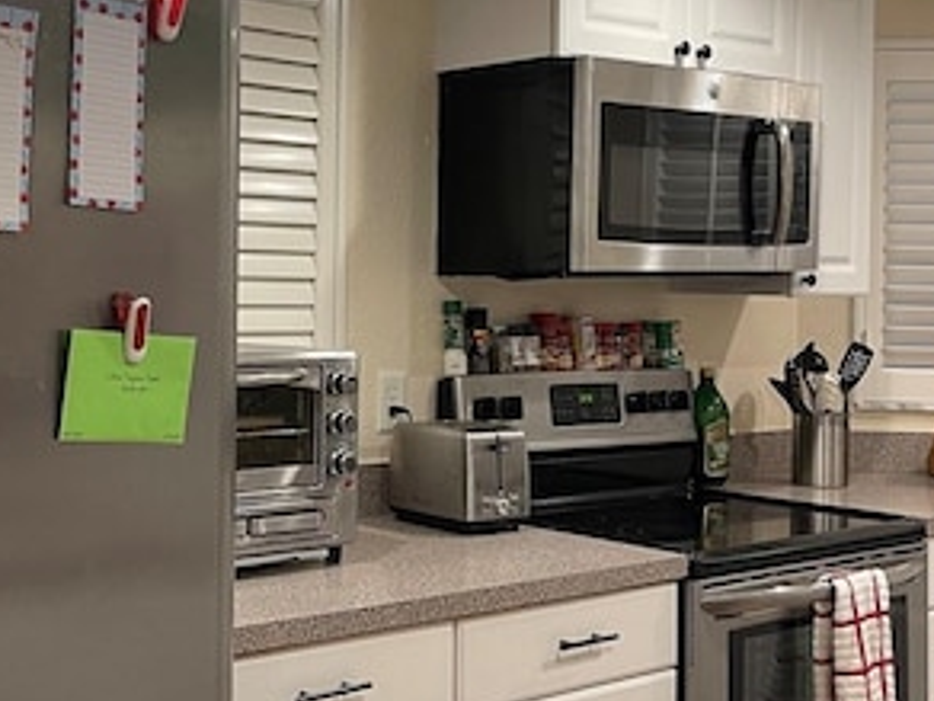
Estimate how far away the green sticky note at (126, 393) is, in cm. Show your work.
Edges: (61, 385), (193, 385)
Physical size ≈ 15.2 cm
Apparent size = 193 − 61 = 132 px
Focal length ≈ 1570 px
Distance = focal length × physical size ÷ apparent size = 1570 × 15.2 ÷ 132 = 180.8 cm
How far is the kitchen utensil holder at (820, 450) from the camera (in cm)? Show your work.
Edges: (820, 410), (820, 489)
Physical size ≈ 19.0 cm
Apparent size = 489 − 410 = 79 px
Distance = focal length × physical size ÷ apparent size = 1570 × 19.0 ÷ 79 = 377.6 cm
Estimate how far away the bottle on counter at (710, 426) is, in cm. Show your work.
Edges: (710, 368), (716, 484)
Physical size ≈ 27.6 cm
Apparent size = √((716 − 710)² + (484 − 368)²) = 116 px
Distance = focal length × physical size ÷ apparent size = 1570 × 27.6 ÷ 116 = 373.6 cm
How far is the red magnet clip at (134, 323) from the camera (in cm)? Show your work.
Edges: (131, 292), (131, 363)
Physical size ≈ 8.2 cm
Apparent size = 363 − 292 = 71 px
Distance = focal length × physical size ÷ apparent size = 1570 × 8.2 ÷ 71 = 181.3 cm
